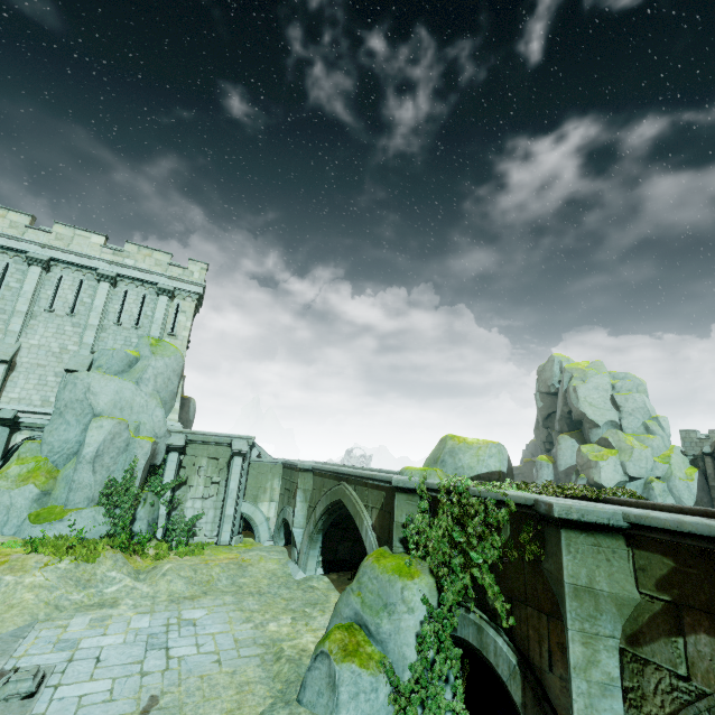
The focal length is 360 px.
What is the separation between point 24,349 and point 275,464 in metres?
14.8

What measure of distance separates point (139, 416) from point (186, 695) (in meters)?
14.0

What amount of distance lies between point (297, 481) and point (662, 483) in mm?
33089

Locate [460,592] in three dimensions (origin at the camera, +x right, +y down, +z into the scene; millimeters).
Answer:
(2290, 5247, 7993)

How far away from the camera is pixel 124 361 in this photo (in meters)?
19.8

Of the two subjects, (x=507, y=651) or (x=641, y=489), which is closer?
(x=507, y=651)

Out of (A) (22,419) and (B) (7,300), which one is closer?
(A) (22,419)

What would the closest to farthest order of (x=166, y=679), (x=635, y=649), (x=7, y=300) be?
(x=635, y=649), (x=166, y=679), (x=7, y=300)

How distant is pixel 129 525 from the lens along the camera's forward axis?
17541 millimetres

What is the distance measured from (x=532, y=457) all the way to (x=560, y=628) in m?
67.0

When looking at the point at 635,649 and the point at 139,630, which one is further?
the point at 139,630

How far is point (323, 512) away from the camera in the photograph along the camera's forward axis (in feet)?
51.8

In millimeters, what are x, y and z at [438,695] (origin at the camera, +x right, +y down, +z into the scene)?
(1708, 7101, 7518)

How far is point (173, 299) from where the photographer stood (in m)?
22.7

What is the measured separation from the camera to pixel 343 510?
50.1ft

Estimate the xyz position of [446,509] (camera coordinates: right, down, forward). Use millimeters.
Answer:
(2264, 3865, 9096)

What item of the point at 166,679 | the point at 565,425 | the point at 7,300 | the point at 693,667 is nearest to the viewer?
the point at 693,667

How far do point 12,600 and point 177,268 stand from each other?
17.8 metres

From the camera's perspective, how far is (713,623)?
14.7 feet

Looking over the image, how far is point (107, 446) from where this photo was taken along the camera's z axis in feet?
55.8

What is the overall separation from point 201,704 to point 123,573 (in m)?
8.71

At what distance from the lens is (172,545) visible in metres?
19.4

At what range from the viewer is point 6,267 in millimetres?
19449
